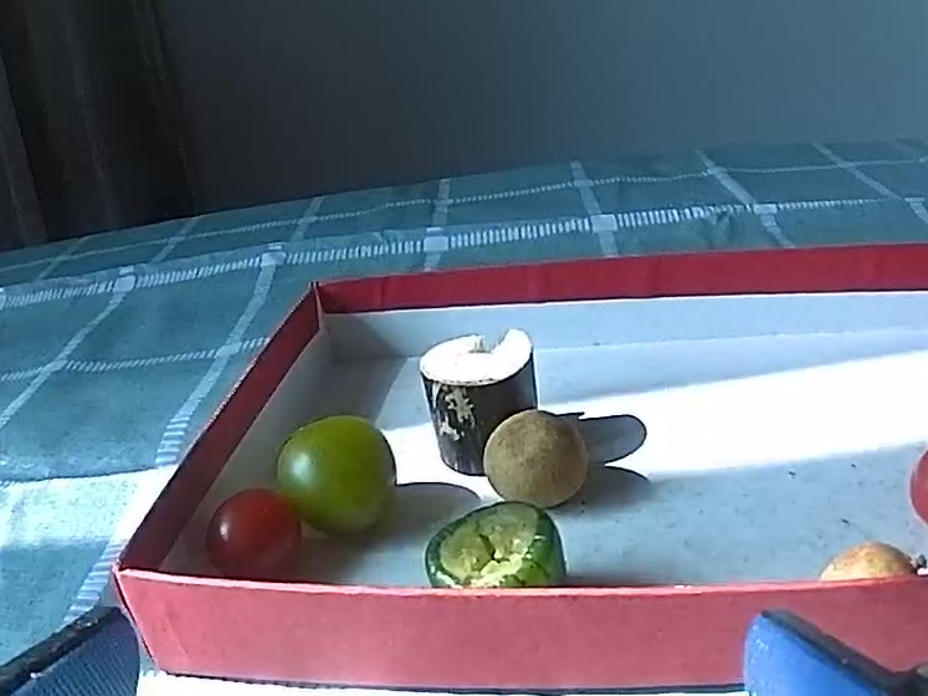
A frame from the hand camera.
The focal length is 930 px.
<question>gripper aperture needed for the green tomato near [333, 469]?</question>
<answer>3.2 centimetres</answer>
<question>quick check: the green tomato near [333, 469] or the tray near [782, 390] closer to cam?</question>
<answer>the green tomato</answer>
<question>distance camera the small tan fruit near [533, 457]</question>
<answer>25.6 centimetres</answer>
